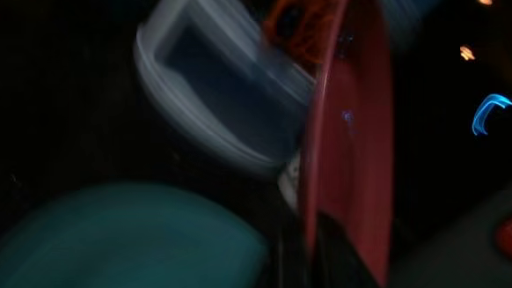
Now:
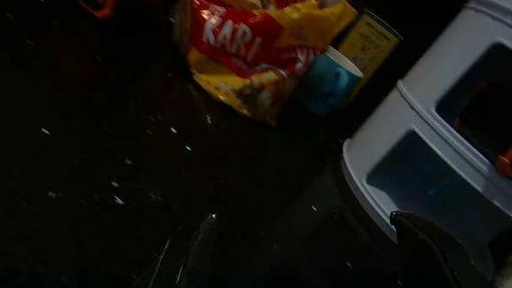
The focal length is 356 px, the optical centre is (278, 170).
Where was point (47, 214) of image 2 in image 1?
out of view
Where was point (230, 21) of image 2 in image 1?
out of view
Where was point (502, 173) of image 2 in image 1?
[271, 40]
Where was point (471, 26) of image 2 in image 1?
out of view
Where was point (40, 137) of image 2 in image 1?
out of view
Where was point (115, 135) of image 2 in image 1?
out of view
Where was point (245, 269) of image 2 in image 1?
out of view
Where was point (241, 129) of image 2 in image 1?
out of view
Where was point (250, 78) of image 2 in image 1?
out of view
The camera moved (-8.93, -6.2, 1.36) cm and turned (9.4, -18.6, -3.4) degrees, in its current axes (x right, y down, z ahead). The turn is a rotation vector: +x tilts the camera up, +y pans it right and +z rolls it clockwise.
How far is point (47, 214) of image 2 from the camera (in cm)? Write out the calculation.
Match in image 1: out of view, so can't triangulate
Depth ≈ 16.8 cm
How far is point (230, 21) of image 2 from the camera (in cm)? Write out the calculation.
Match in image 1: out of view, so can't triangulate
Depth ≈ 34.1 cm
